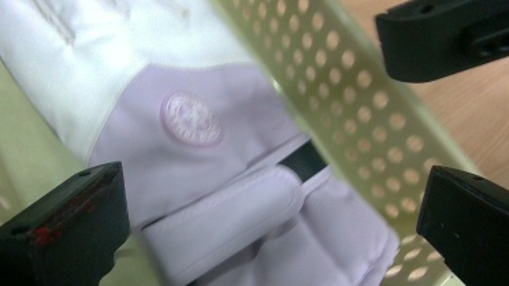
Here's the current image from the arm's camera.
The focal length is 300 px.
1. What's the 3D distance the glove located at 271,247 to the round embossed badge located at 190,122?
About 7 centimetres.
2. What's the minimum gripper opening that fits around the round embossed badge located at 190,122?
My estimate is 3 centimetres.
3. From where this photo was taken, how far away is the round embossed badge located at 190,122?
Close to 14 centimetres.
